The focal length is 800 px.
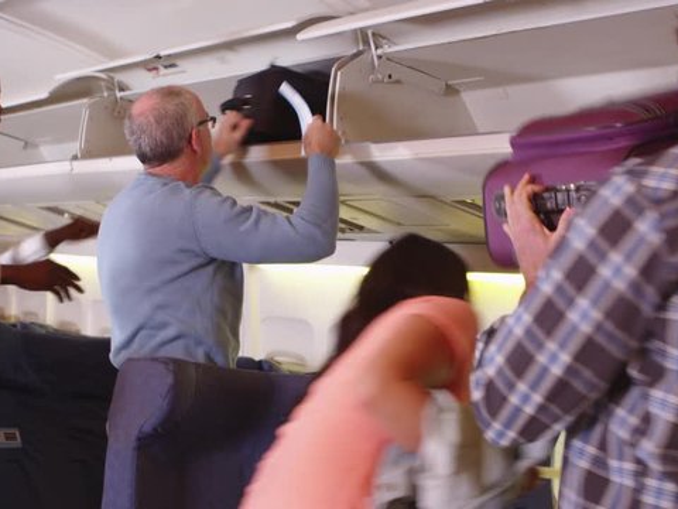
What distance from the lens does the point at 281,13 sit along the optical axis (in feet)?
8.30

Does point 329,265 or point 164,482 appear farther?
point 329,265

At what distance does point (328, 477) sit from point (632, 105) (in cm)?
69

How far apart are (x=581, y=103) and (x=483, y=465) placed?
123 cm

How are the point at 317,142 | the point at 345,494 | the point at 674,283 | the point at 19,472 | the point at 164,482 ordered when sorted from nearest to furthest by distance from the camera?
the point at 674,283
the point at 345,494
the point at 164,482
the point at 317,142
the point at 19,472

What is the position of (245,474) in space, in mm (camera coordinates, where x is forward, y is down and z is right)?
(1591, 435, -186)

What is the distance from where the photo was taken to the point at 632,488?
0.90m

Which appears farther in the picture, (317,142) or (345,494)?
(317,142)

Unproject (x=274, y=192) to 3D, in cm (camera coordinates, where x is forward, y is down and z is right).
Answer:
(226, -17, -18)

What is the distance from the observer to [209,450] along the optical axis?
1.53 m

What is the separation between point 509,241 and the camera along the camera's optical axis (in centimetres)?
132

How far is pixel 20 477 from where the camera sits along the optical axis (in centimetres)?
225

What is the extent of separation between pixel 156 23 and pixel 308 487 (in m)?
2.11

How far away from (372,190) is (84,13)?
1.41 meters

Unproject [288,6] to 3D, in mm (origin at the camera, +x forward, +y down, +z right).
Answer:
(2465, -762, -154)

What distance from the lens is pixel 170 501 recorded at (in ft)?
4.71

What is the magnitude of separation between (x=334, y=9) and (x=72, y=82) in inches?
37.3

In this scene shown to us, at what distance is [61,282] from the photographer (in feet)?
7.38

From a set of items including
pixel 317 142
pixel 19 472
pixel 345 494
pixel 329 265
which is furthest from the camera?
pixel 329 265

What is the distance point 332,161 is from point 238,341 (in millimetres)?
532

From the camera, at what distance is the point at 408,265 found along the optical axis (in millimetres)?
1366

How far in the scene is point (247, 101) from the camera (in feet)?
6.87
